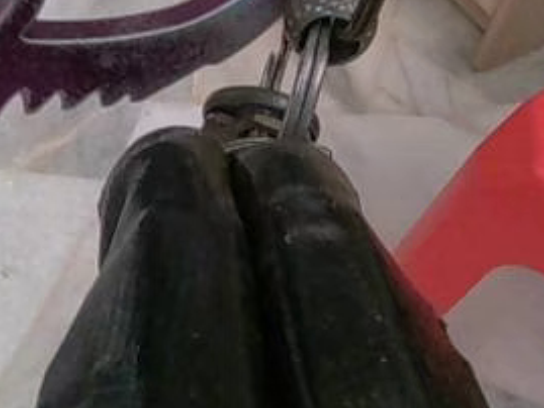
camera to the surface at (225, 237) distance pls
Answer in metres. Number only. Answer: 0.069
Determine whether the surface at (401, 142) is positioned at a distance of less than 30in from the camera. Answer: No
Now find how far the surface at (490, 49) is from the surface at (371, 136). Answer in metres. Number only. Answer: 0.198
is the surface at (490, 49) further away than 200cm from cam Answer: No
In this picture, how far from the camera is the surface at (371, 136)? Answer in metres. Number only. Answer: 1.019
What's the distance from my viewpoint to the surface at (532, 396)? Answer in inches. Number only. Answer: 34.6
